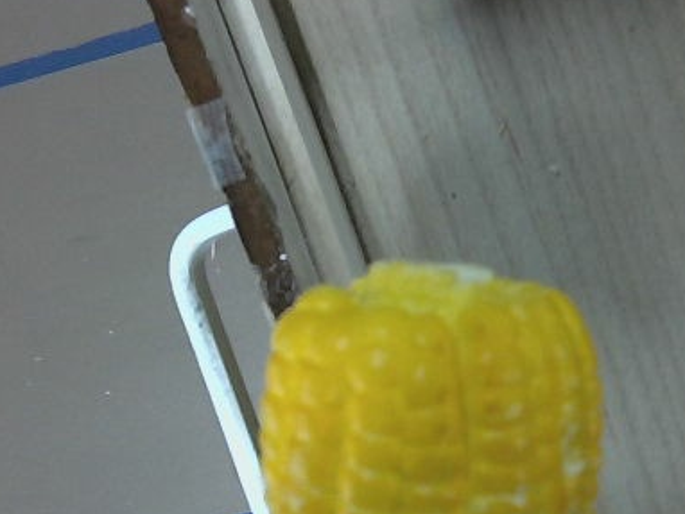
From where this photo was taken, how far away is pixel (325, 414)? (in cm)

10.9 centimeters

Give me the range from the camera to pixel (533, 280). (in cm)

23.5 centimeters

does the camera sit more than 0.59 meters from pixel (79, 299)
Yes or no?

no

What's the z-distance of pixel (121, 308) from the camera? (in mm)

406 millimeters

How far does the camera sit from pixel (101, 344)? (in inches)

16.0 inches

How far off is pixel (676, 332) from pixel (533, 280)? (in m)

0.041 meters

